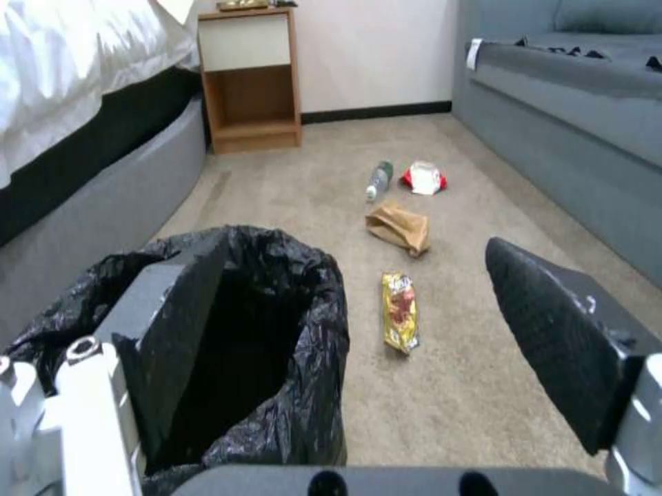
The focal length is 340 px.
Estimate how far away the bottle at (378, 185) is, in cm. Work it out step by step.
Real span ≈ 13.9 cm
Edge pixels: (372, 201), (387, 162)
Apparent span = √((387 - 372)² + (201 - 162)²) = 42 px
Depth = focal length × real span / apparent span = 340 × 13.9 / 42 = 112.5 cm
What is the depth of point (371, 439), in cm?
50.1
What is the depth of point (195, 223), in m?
1.047
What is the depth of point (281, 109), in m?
1.706
